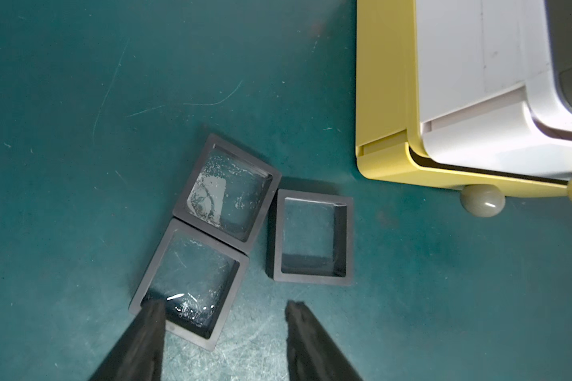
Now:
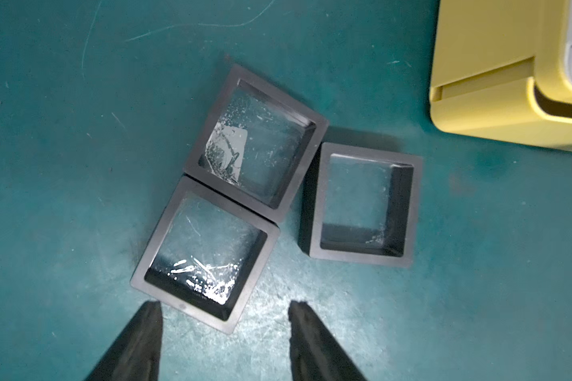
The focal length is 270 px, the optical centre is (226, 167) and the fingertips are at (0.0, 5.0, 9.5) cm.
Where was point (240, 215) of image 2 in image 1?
[218, 249]
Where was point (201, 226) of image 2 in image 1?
[186, 260]
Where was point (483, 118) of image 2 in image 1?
[390, 168]
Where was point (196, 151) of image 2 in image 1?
[182, 199]
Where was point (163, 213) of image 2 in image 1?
[156, 250]
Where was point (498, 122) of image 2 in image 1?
[399, 171]
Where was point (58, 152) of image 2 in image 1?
[70, 203]
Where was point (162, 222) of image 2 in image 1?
[155, 257]
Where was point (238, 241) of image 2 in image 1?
[216, 271]
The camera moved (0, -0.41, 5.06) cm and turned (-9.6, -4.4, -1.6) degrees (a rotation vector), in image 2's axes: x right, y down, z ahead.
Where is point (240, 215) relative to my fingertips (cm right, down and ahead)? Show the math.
In image 1: (218, 249)
Lens distortion: small, but non-square pixels can throw off triangulation
Depth by eye ≈ 16.6 cm
Right of the camera ≈ 0.8 cm
Down from the camera ≈ 2.8 cm
From the fingertips = (right, down, depth) − fingertips = (0.8, 2.8, 16.6) − (0.0, 5.0, 9.5) = (0.8, -2.2, 7.1) cm
Between the fingers? no
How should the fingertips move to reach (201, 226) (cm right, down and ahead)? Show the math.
In image 1: (186, 260)
Lens distortion: small, but non-square pixels can throw off triangulation
Depth by eye ≈ 17.7 cm
Right of the camera ≈ -1.7 cm
Down from the camera ≈ 3.6 cm
From the fingertips = (right, down, depth) − fingertips = (-1.7, 3.6, 17.7) − (0.0, 5.0, 9.5) = (-1.7, -1.4, 8.2) cm
Between the fingers? no
